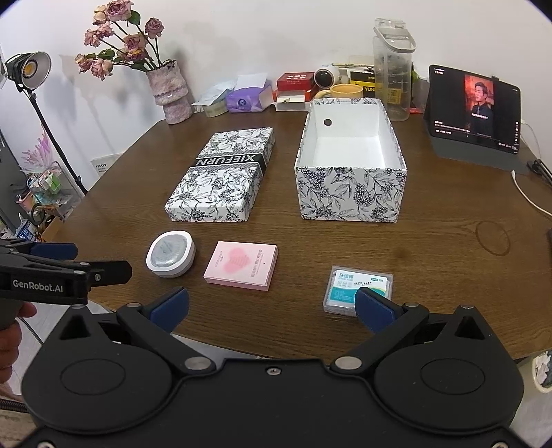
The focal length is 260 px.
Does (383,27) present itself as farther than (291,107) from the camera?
No

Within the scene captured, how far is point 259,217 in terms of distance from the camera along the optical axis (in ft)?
1.43

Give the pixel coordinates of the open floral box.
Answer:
(350,162)

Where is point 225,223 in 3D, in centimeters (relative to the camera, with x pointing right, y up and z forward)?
(-8.6, 1.2, 44.1)

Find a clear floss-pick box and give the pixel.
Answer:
(355, 285)

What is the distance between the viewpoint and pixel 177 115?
837 millimetres

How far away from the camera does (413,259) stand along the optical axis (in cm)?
32.5

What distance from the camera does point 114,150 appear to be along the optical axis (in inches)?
46.97

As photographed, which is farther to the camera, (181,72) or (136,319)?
(181,72)

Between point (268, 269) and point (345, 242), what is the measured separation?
0.397 ft

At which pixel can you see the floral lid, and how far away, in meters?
[223, 179], 0.467 meters

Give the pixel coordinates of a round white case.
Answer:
(171, 254)

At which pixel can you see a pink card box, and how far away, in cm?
[242, 265], 35.3 cm

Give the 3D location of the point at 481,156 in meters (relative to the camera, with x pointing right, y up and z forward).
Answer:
(0.490, 0.174, 0.444)

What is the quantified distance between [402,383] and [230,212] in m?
0.40

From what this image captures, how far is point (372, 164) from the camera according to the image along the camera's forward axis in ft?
1.56

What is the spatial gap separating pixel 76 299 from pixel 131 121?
3.993 feet

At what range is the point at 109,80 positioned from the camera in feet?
2.82

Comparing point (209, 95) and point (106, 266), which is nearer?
point (106, 266)

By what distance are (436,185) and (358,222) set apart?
189mm

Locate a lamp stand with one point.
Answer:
[31, 72]

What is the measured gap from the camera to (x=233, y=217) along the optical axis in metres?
0.43

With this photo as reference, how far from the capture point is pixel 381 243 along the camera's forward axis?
0.35 m
